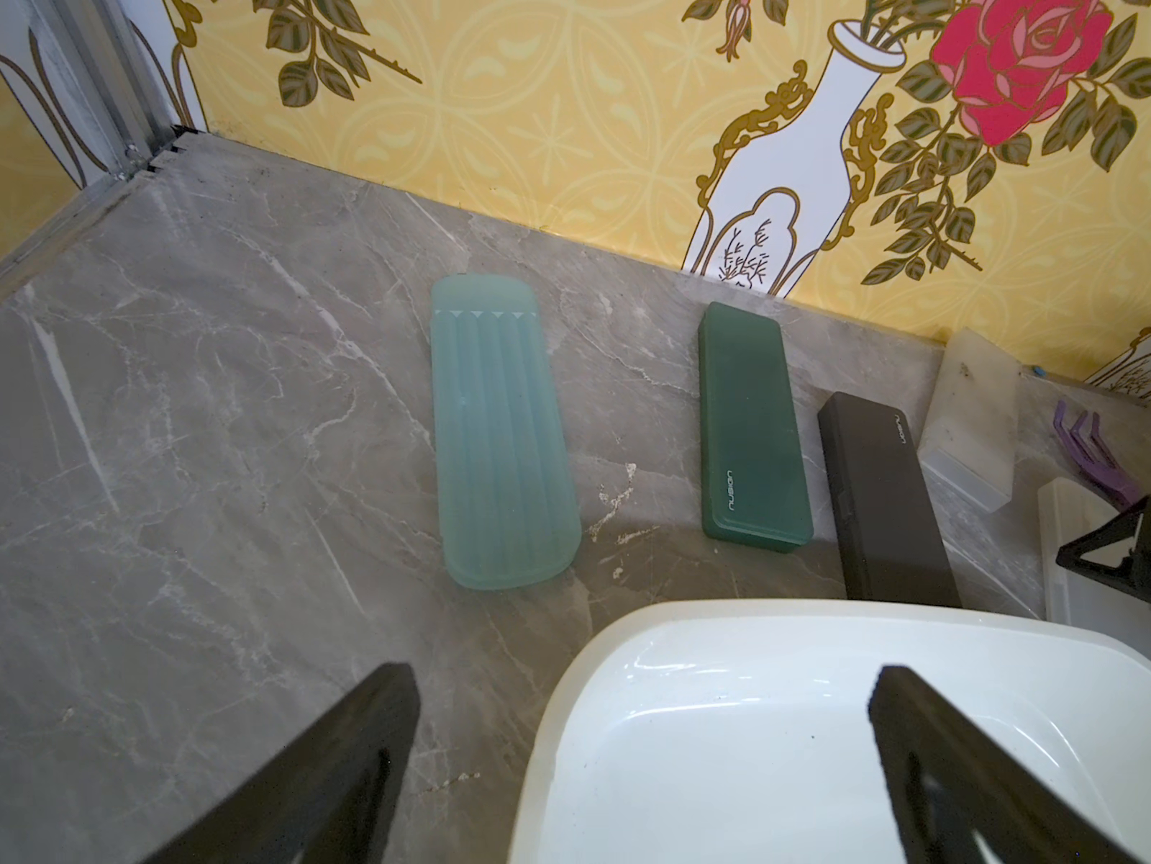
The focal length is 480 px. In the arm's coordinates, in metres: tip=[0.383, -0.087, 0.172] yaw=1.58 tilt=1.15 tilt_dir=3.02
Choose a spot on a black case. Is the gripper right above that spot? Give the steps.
Black case: at (887, 502)
Spot straight below the gripper: (564, 744)
Error right in the image ≈ 0.230 m
Error up in the image ≈ 0.151 m
Image right, in the arm's axes = (cos(yaw), sin(yaw)) = (cos(1.58), sin(1.58)) = (-0.009, 1.000)
Image up, in the arm's axes = (-sin(yaw), cos(yaw)) = (-1.000, -0.009)
Move = error right * image right + error up * image up = 0.230 * (-0.009, 1.000) + 0.151 * (-1.000, -0.009) = (-0.153, 0.229) m
Goal = tip + move = (0.383, -0.087) + (-0.153, 0.229) = (0.230, 0.142) m
Distance to move = sqrt((-0.153)^2 + 0.229^2) = 0.275 m
Lined up (within 0.02 m)? 0.275 >= 0.02, so no
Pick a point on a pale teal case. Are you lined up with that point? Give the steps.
Pale teal case: at (501, 434)
Spot straight below the gripper: (564, 744)
Error right in the image ≈ -0.043 m
Error up in the image ≈ 0.165 m
Image right, in the arm's axes = (cos(yaw), sin(yaw)) = (cos(1.58), sin(1.58)) = (-0.009, 1.000)
Image up, in the arm's axes = (-sin(yaw), cos(yaw)) = (-1.000, -0.009)
Move = error right * image right + error up * image up = -0.043 * (-0.009, 1.000) + 0.165 * (-1.000, -0.009) = (-0.165, -0.044) m
Goal = tip + move = (0.383, -0.087) + (-0.165, -0.044) = (0.218, -0.131) m
Distance to move = sqrt((-0.165)^2 + (-0.044)^2) = 0.171 m
Lined up (within 0.02 m)? 0.171 >= 0.02, so no
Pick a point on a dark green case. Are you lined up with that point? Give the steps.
Dark green case: at (752, 430)
Spot straight below the gripper: (564, 744)
Error right in the image ≈ 0.129 m
Error up in the image ≈ 0.190 m
Image right, in the arm's axes = (cos(yaw), sin(yaw)) = (cos(1.58), sin(1.58)) = (-0.009, 1.000)
Image up, in the arm's axes = (-sin(yaw), cos(yaw)) = (-1.000, -0.009)
Move = error right * image right + error up * image up = 0.129 * (-0.009, 1.000) + 0.190 * (-1.000, -0.009) = (-0.191, 0.127) m
Goal = tip + move = (0.383, -0.087) + (-0.191, 0.127) = (0.192, 0.040) m
Distance to move = sqrt((-0.191)^2 + 0.127^2) = 0.229 m
Lined up (within 0.02 m)? 0.229 >= 0.02, so no
